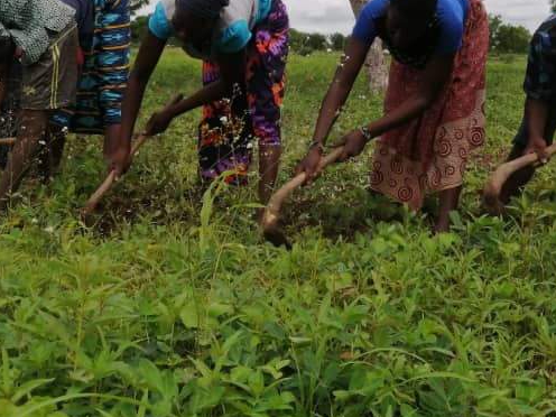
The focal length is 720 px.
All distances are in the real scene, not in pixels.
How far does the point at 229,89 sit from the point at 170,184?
28.8 inches

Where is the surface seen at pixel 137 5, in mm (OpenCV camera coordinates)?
(-5251, -7653, 26961)

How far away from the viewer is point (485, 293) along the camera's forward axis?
8.44 feet

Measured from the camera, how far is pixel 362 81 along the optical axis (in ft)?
42.0

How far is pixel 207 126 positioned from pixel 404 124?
127 centimetres

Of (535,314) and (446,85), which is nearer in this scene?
(535,314)

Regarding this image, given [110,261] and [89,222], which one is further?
[89,222]

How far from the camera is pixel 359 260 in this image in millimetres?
3031

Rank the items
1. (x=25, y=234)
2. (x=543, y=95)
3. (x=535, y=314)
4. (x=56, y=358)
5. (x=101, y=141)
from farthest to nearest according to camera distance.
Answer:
(x=101, y=141)
(x=543, y=95)
(x=25, y=234)
(x=535, y=314)
(x=56, y=358)

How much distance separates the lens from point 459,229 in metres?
3.42

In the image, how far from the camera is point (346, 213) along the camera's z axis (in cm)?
406

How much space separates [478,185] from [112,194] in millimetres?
2342

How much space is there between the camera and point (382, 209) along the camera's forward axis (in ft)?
13.4

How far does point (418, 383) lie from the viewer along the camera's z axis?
2.04 meters

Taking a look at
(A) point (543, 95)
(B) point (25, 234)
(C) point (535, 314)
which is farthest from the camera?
(A) point (543, 95)

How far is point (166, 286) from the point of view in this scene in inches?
100

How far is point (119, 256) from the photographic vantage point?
285 centimetres

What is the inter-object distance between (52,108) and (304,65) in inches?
571

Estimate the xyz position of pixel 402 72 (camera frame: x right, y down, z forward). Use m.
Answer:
(0.70, -0.76, 3.93)

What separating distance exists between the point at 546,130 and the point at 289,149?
2310 millimetres

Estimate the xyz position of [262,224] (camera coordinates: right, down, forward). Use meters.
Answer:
(-0.06, 0.07, 3.32)

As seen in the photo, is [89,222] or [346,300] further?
[89,222]

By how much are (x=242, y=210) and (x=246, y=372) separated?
6.60ft
